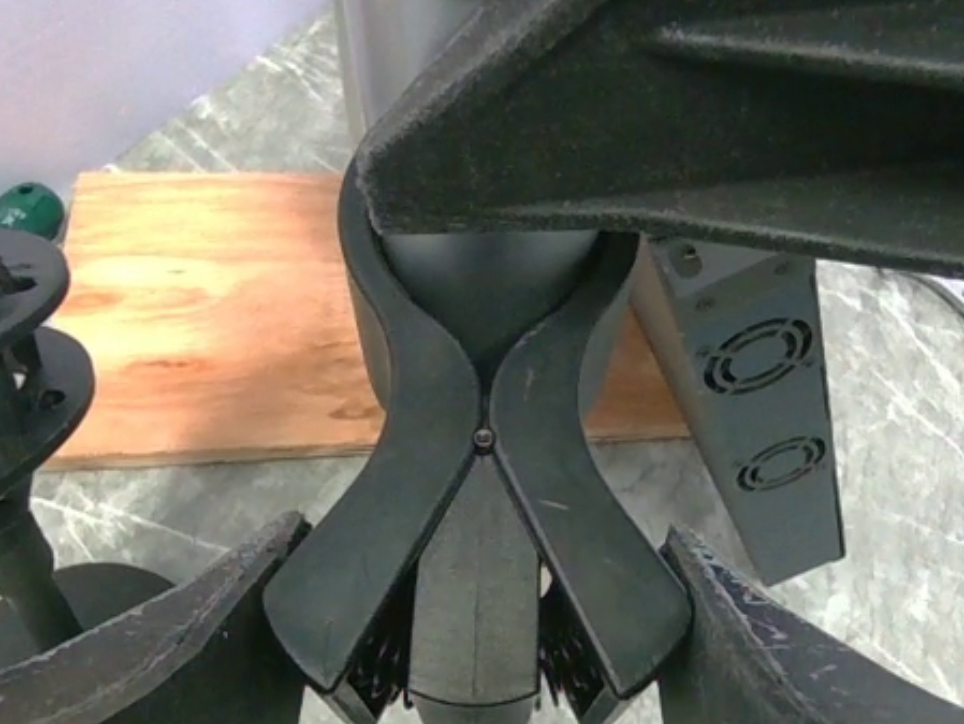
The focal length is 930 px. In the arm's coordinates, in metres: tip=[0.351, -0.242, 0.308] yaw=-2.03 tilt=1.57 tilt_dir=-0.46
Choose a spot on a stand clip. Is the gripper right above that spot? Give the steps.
Stand clip: pixel (477, 609)
Where the gripper would land: (492, 539)
Error right in the picture ≈ -0.003 m
Error up in the picture ≈ -0.026 m
Picture right, in the arm's axes = (cos(yaw), sin(yaw)) = (cos(-2.03), sin(-2.03)) = (-0.443, -0.896)
Picture up, in the arm's axes = (-sin(yaw), cos(yaw)) = (0.896, -0.443)
Move = error right × picture right + error up × picture up = -0.003 × (-0.443, -0.896) + (-0.026) × (0.896, -0.443) = (-0.022, 0.014) m
Target = tip + move = (0.351, -0.242) + (-0.022, 0.014) = (0.329, -0.228) m
Distance to move = √((-0.022)² + 0.014²) = 0.026 m
Lined up (within 0.02 m)? 0.026 ≥ 0.02, so no
